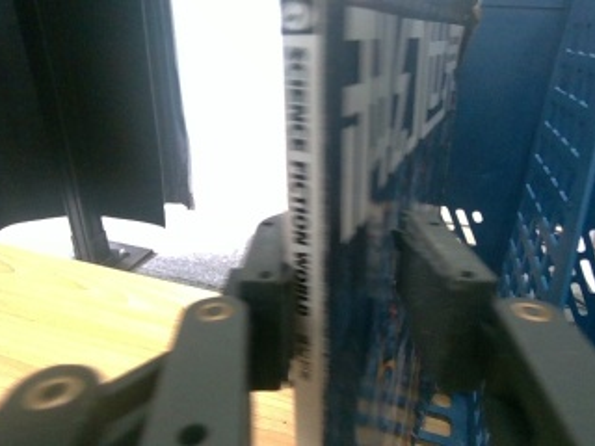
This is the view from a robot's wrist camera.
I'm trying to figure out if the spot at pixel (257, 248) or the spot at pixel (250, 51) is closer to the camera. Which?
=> spot at pixel (257, 248)
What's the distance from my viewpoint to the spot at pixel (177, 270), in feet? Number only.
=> 5.0
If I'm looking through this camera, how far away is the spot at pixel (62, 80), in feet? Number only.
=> 4.2
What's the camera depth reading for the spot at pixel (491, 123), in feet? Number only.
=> 0.8
